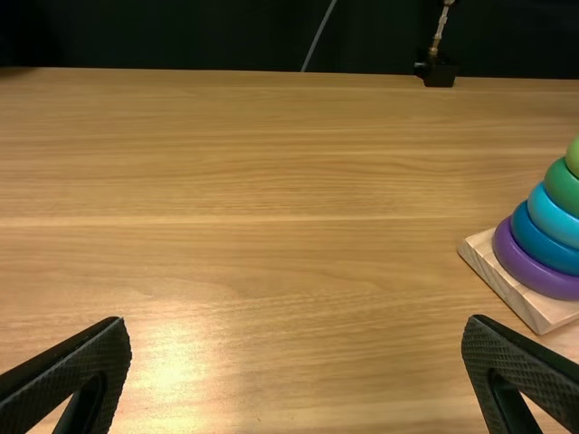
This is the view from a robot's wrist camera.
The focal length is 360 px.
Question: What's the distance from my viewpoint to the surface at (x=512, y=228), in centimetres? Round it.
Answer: 26 centimetres or so.

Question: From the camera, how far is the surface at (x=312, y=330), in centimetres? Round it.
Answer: Somewhere near 23 centimetres.

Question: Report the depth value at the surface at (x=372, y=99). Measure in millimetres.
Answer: It's 511 millimetres away.

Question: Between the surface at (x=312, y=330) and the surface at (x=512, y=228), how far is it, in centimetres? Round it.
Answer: My estimate is 16 centimetres.

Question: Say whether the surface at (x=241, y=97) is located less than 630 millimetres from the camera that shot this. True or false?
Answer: true

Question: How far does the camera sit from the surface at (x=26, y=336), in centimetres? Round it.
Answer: Maybe 22 centimetres.

